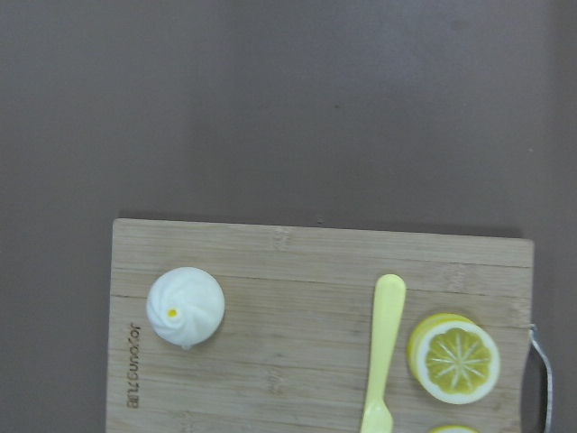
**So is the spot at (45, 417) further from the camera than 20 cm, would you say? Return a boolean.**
True

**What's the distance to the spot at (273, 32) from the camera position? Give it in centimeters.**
~34.8 cm.

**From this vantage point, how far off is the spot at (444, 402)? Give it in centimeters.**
~31.2 cm.

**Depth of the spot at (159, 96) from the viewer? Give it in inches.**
~14.2 in.

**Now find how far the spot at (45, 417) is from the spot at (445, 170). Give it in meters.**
~0.409 m.

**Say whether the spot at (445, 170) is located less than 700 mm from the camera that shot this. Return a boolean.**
True

